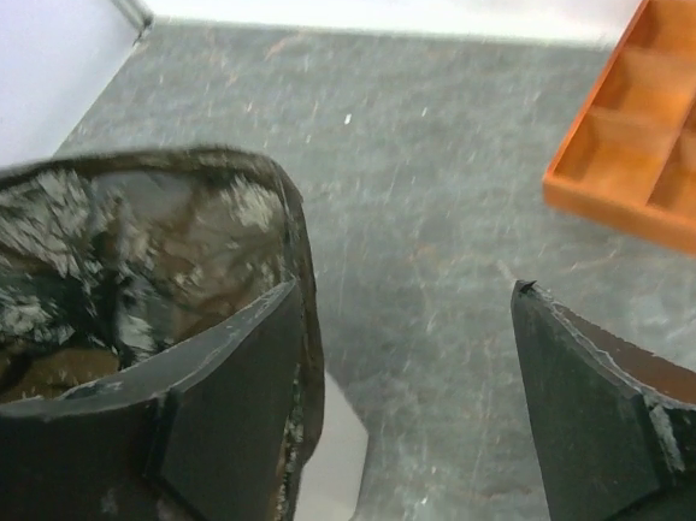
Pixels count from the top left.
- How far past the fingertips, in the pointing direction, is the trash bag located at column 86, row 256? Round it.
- Approx. 8 cm.
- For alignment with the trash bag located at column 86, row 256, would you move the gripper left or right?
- Left.
